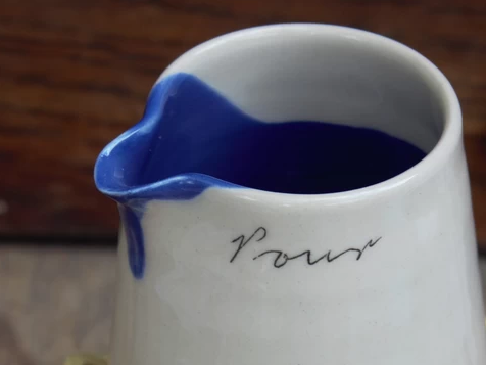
### How far does the camera sit from the white ceramic jug at (296, 299)?
A: 6.1 cm
B: 10.3 cm
C: 17.6 cm
D: 29.9 cm
D

### Longest side of the jug rim — how long?
A: 9.8 cm
B: 14.8 cm
C: 6.4 cm
D: 4.2 cm
C

